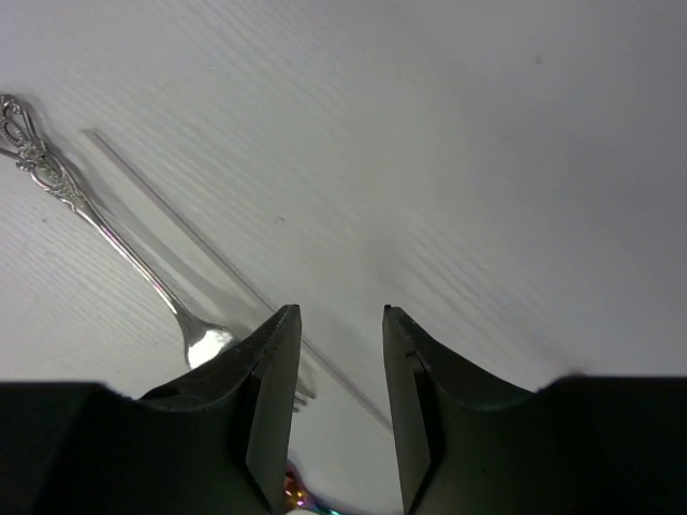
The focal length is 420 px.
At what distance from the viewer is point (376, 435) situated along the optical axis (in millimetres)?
210

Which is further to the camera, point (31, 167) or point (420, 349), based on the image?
point (31, 167)

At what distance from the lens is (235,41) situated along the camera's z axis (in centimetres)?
17.7

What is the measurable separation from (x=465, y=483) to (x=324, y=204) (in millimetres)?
145

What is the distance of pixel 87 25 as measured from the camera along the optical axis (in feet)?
0.582

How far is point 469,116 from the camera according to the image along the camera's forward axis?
0.594 ft

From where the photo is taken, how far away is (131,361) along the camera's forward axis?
206 mm

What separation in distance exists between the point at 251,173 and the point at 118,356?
112 millimetres

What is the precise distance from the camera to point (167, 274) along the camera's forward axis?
197mm

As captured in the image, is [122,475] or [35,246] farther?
[35,246]

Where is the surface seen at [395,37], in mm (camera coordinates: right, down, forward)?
(23, -92, 176)

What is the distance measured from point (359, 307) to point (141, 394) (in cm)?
11.7

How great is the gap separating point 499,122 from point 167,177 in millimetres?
148

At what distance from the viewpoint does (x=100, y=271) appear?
7.78 inches

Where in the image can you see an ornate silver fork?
(108,230)

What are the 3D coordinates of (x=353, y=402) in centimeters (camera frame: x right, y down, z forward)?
(0.7, 7.2, 20.7)

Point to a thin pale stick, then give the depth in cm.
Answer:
[216, 259], 19.5 cm

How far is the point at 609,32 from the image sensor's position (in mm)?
174

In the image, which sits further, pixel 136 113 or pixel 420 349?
pixel 136 113
